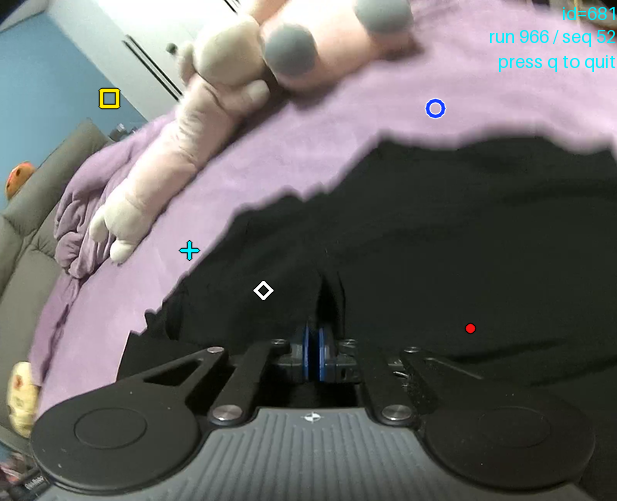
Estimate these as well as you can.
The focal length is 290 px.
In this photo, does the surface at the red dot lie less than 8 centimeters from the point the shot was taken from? no
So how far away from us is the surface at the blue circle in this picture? ~24.6 centimeters
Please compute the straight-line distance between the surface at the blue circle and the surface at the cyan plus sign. ~35.1 centimeters
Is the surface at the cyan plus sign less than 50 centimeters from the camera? yes
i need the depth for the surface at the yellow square ~159.7 centimeters
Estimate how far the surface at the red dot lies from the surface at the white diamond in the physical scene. ~13.3 centimeters
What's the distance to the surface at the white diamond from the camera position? ~19.6 centimeters
